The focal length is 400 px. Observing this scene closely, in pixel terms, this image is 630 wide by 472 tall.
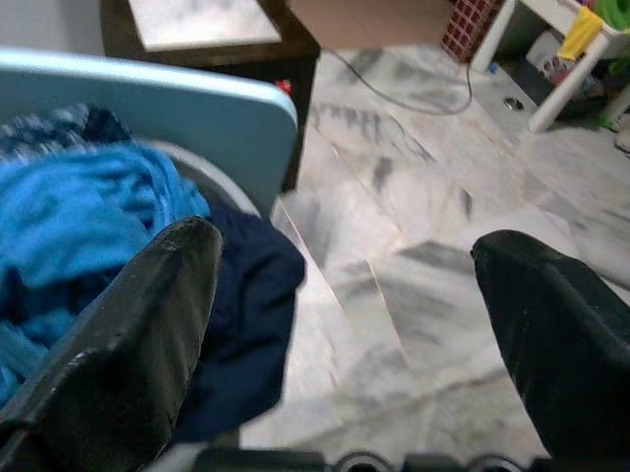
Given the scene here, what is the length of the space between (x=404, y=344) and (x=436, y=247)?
0.323 m

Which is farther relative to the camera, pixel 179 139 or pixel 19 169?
pixel 179 139

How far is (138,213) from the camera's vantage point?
0.291 metres

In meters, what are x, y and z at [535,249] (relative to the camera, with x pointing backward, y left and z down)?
(-0.082, -0.046, 0.004)

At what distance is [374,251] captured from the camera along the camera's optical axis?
108.8 centimetres

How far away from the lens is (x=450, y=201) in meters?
1.247

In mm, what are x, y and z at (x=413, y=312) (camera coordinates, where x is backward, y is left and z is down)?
(-996, -245, 203)

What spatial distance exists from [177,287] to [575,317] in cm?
6.9

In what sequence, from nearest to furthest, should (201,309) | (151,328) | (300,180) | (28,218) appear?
(151,328)
(201,309)
(28,218)
(300,180)

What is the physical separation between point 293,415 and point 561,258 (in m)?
0.828

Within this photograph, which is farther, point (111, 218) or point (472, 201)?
point (472, 201)

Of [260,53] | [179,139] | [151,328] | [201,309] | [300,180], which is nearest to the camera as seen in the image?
[151,328]

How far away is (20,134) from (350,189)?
935 millimetres

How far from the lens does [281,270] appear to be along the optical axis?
30.6 cm

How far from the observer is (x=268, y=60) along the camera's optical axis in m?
0.797

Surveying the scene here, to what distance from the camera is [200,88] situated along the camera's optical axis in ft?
1.232

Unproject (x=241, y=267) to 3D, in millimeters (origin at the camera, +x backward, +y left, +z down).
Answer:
(-304, 57, 28)

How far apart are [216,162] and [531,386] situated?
0.402m

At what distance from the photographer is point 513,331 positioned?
0.084m

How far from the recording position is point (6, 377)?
227 millimetres

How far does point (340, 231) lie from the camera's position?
1.108m

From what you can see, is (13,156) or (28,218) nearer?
(28,218)

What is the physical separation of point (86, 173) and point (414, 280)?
89.2 centimetres
